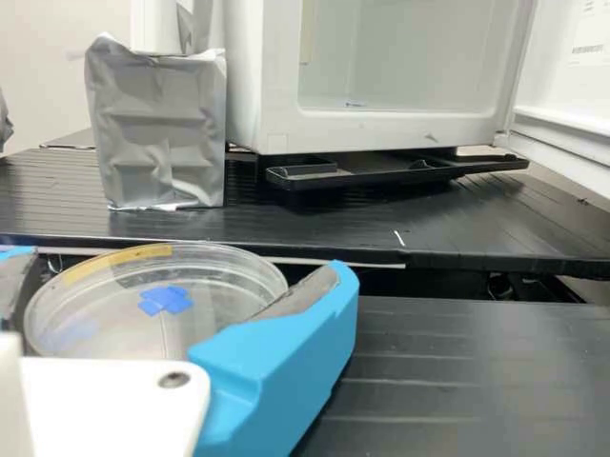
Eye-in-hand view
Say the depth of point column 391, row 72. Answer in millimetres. 600 mm.
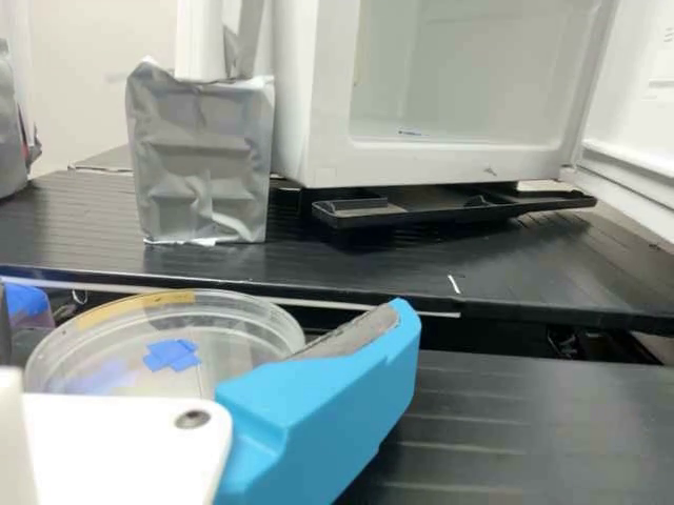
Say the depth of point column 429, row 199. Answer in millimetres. 438 mm.
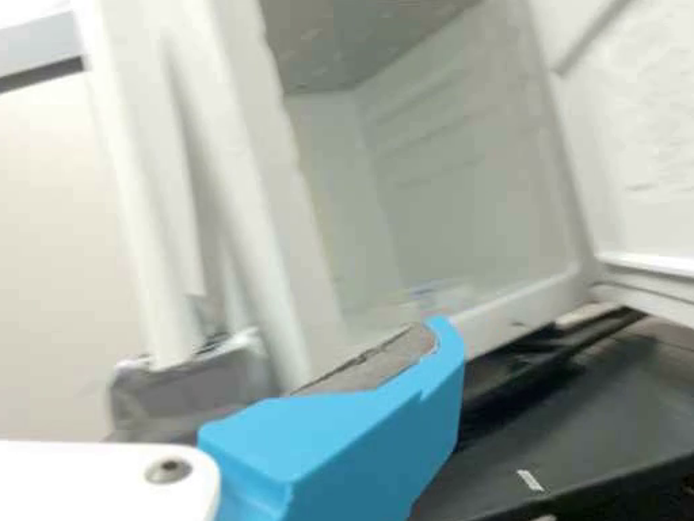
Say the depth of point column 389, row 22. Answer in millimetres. 562 mm.
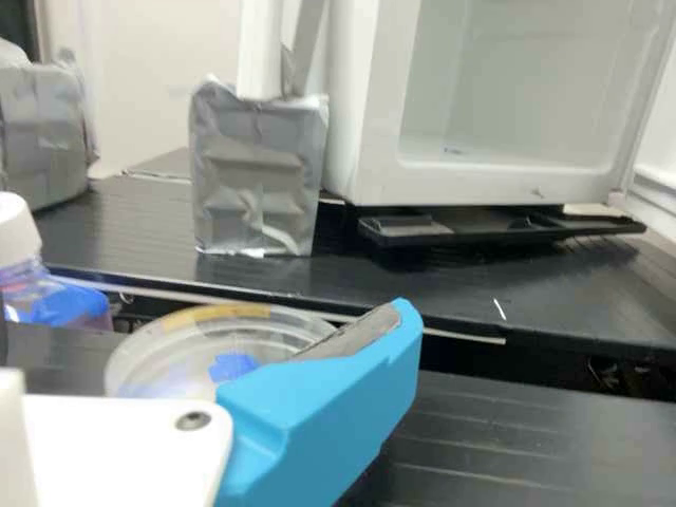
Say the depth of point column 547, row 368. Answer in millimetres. 286 mm.
